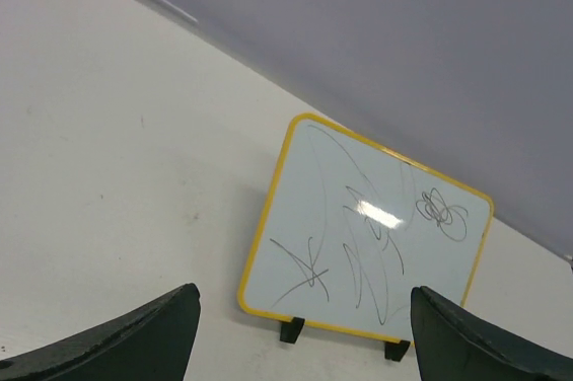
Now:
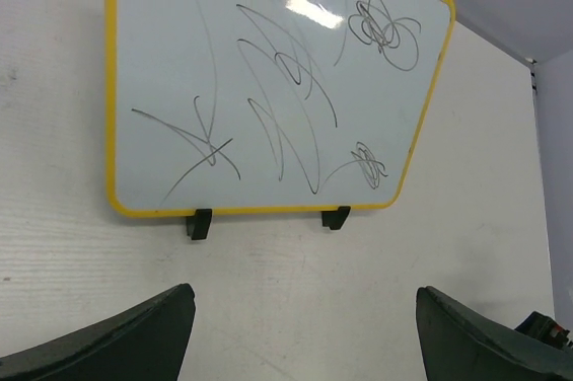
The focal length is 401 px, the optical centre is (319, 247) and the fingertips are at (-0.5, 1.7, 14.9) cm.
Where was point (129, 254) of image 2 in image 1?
[235, 346]
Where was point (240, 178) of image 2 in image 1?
[329, 300]
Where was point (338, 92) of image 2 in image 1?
[406, 249]
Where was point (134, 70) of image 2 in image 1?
[278, 215]
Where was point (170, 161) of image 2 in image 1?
[284, 278]
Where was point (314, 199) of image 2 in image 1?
[381, 329]
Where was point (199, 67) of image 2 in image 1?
[316, 219]
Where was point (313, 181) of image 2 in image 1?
[382, 314]
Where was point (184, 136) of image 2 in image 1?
[297, 262]
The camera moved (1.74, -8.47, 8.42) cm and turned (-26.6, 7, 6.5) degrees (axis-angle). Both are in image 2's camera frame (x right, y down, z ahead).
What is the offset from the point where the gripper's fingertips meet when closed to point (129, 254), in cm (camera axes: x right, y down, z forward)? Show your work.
In image 1: (235, 346)
Lens distortion: small
With the camera's turn undone = (235, 346) rotated by (26.6, -7, -6.5) degrees = (184, 169)
Disparity in y = 169 − 254 = -85 px
Pixels from centre = 169 − 247 = -78 px
Depth = (focal length × move down − pixels from centre × move ahead) ÷ disparity = (401 × (-8.47) − (-78) × 8.42) ÷ (-85) = (-3396.47 − (-656.76)) ÷ (-85) = -2739.71 ÷ (-85) = 32.2 cm
Right of the camera = (x − centre x) × depth ÷ focal length = (129 − 319) × 32.2 ÷ 401 = -15.3 cm
Down from the camera = (y − centre y) × depth ÷ focal length = (254 − 247) × 32.2 ÷ 401 = 0.6 cm
From the fingertips = (right, down, depth) − fingertips = (-15.3, 0.6, 32.2) − (-0.5, 1.7, 14.9) = (-14.8, -1.1, 17.3) cm
Between the fingers? no
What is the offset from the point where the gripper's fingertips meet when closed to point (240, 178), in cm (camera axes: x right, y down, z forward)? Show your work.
In image 1: (329, 300)
Lens distortion: small
With the camera's turn undone = (329, 300) rotated by (26.6, -7, -6.5) degrees = (273, 110)
Disparity in y = 110 − 178 = -68 px
Pixels from centre = 110 − 247 = -137 px
Depth = (focal length × move down − pixels from centre × move ahead) ÷ disparity = (401 × (-8.47) − (-137) × 8.42) ÷ (-68) = (-3396.47 − (-1153.54)) ÷ (-68) = -2242.93 ÷ (-68) = 33.0 cm
Right of the camera = (x − centre x) × depth ÷ focal length = (240 − 319) × 33.0 ÷ 401 = -6.5 cm
Down from the camera = (y − centre y) × depth ÷ focal length = (178 − 247) × 33.0 ÷ 401 = -5.7 cm
From the fingertips = (right, down, depth) − fingertips = (-6.5, -5.7, 33.0) − (-0.5, 1.7, 14.9) = (-6.0, -7.4, 18.1) cm
Between the fingers? no
